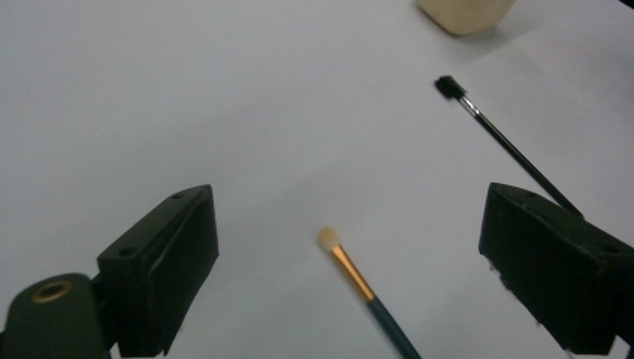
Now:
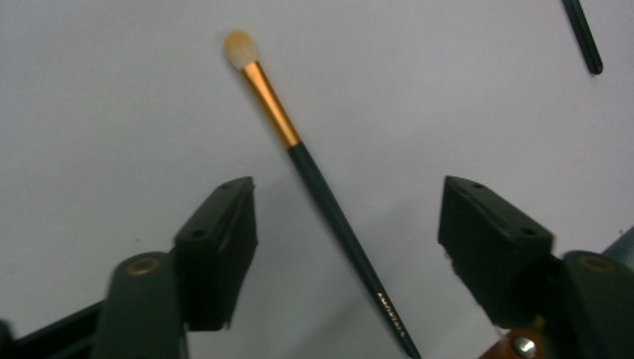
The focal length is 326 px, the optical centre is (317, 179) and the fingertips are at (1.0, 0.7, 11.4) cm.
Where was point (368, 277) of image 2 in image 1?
out of view
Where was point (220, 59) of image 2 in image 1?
[316, 245]
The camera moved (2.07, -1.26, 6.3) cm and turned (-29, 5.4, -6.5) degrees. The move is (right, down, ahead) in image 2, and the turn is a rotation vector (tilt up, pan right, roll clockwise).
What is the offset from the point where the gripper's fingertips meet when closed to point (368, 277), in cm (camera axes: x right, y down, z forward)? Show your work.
Same point in image 1: out of view, so can't triangulate
Depth ≈ 14.2 cm
Right of the camera = (x − centre x) × depth ÷ focal length = (368 − 317) × 14.2 ÷ 326 = 2.2 cm
Down from the camera = (y − centre y) × depth ÷ focal length = (277 − 179) × 14.2 ÷ 326 = 4.3 cm
From the fingertips = (right, down, depth) − fingertips = (2.2, 4.3, 14.2) − (1.0, 0.7, 11.4) = (1.2, 3.6, 2.8) cm
Is that point where the fingertips would close? no
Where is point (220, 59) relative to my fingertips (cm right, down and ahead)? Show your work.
Same point in image 1: (316, 245)
Lens distortion: small
Corrected for the turn = (316, 245) rotated by (29, -5.4, 6.5) degrees = (286, 74)
Disparity in x = 286 − 220 = 66 px
Pixels from centre = 286 − 317 = -31 px
Depth = (focal length × move right − pixels from centre × move ahead) ÷ disparity = (326 × 2.07 − (-31) × 6.3) ÷ 66 = (674.82 − (-195.3)) ÷ 66 = 870.12 ÷ 66 = 13.2 cm
Right of the camera = (x − centre x) × depth ÷ focal length = (220 − 317) × 13.2 ÷ 326 = -3.9 cm
Down from the camera = (y − centre y) × depth ÷ focal length = (59 − 179) × 13.2 ÷ 326 = -4.9 cm
From the fingertips = (right, down, depth) − fingertips = (-3.9, -4.9, 13.2) − (1.0, 0.7, 11.4) = (-4.9, -5.6, 1.8) cm
Is that point where the fingertips would close? no
